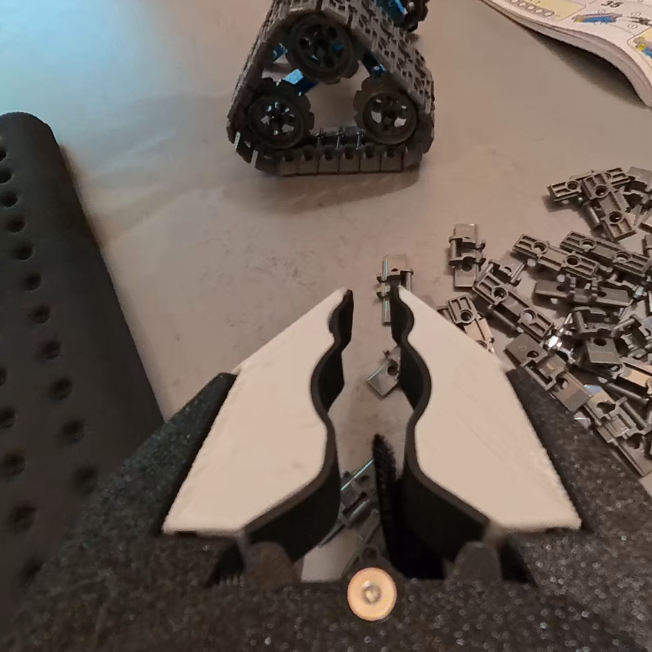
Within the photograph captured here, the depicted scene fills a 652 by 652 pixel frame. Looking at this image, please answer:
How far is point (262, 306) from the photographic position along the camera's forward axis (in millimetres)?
211

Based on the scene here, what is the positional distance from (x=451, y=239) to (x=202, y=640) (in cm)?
18.5

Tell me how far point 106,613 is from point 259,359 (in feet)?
0.18

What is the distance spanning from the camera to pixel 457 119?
0.24 metres

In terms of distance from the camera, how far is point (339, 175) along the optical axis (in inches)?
9.48

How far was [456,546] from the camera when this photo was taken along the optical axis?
6.7 cm

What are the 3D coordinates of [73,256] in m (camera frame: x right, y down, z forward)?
(-0.126, -0.035, 0.229)

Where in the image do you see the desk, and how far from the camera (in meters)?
[154,215], 0.254 meters

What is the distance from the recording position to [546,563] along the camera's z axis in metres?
0.05

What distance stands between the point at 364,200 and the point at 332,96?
9.5cm

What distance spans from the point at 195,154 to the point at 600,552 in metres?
0.28

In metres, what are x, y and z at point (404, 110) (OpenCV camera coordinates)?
(0.042, -0.109, 0.205)

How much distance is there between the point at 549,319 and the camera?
0.551 ft

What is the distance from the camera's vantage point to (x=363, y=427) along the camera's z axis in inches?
6.77

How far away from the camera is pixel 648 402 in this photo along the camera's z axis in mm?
146
